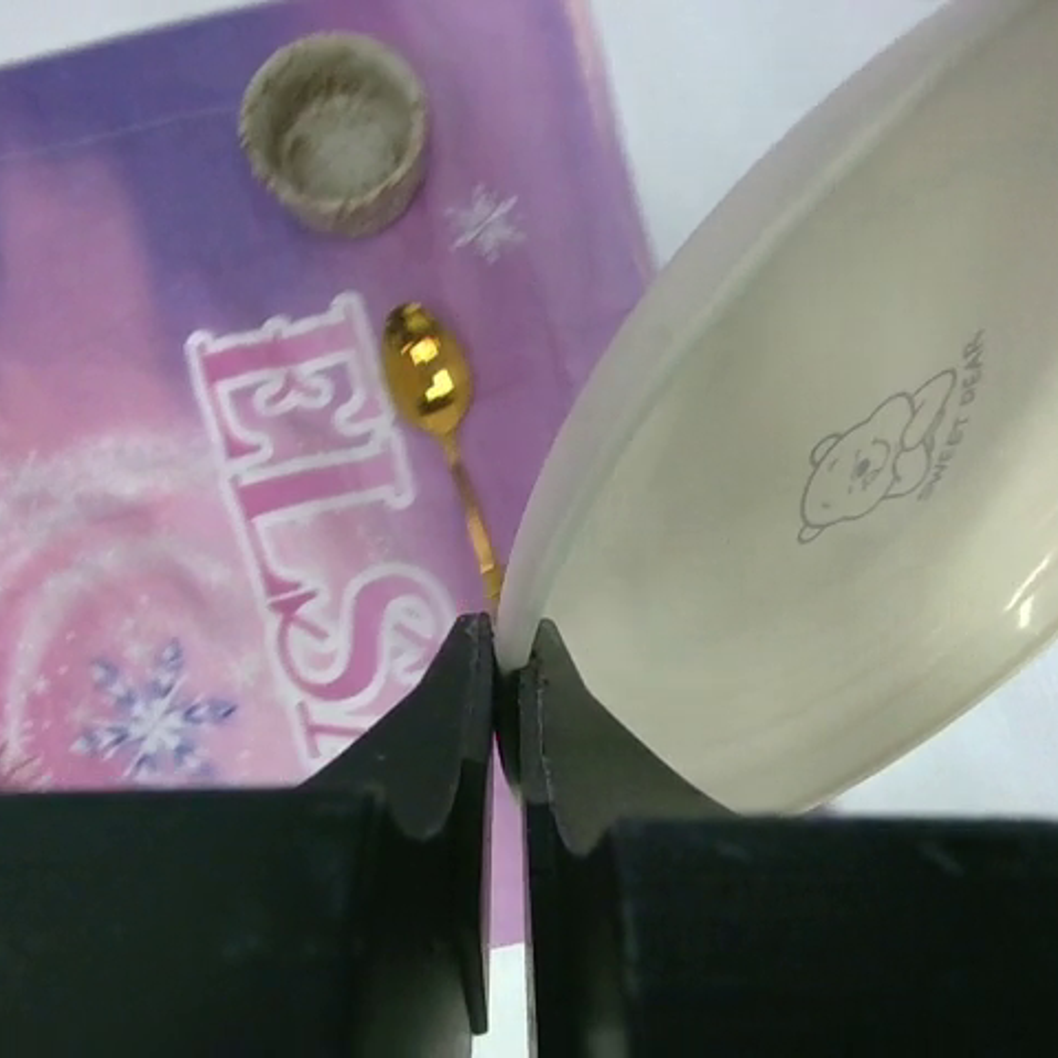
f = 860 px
Q1. Can the hand, opened 30 mm, get around the speckled cup seen at <331, 131>? Yes or no?
A1. no

